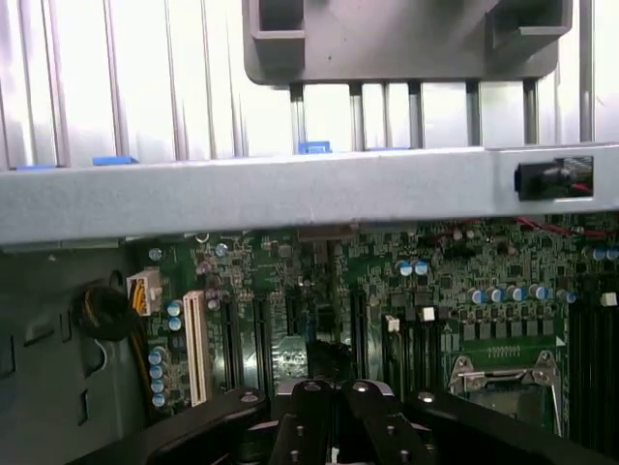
**Which object has the greater depth, the spot at pixel (272, 201) or the spot at pixel (553, 18)?**
The spot at pixel (553, 18)

**Of the spot at pixel (114, 417) and the spot at pixel (497, 388), which sits deeper in the scene?**
The spot at pixel (497, 388)

**Estimate how far from the lens the spot at pixel (433, 319) is.**
Approx. 0.227 meters

**Is it more than 0.11 meters from the camera to the spot at pixel (326, 43)? (Y/N)**
Y

**Does the spot at pixel (193, 123) fall at a range of less than 0.48 meters from the camera? (Y/N)**
Y

